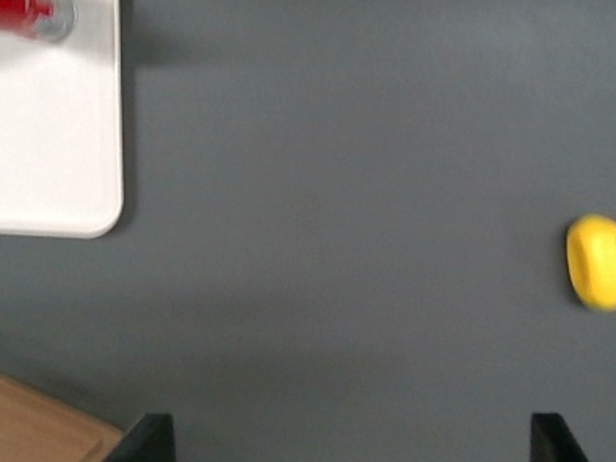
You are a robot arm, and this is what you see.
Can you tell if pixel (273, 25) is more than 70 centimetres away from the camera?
No.
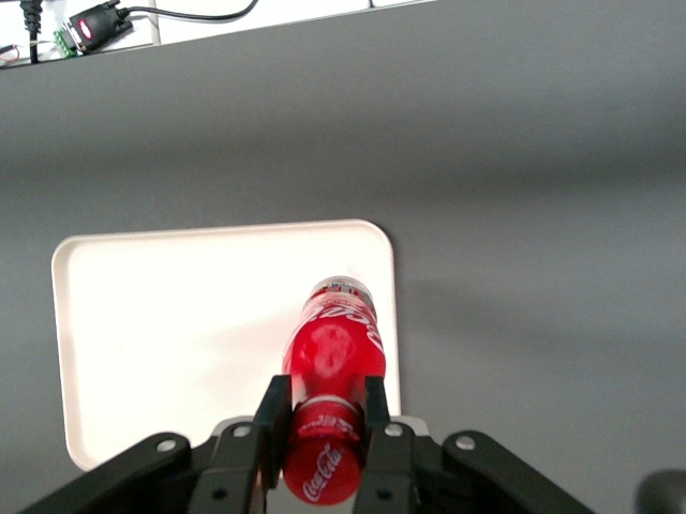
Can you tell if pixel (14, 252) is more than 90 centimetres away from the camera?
No.
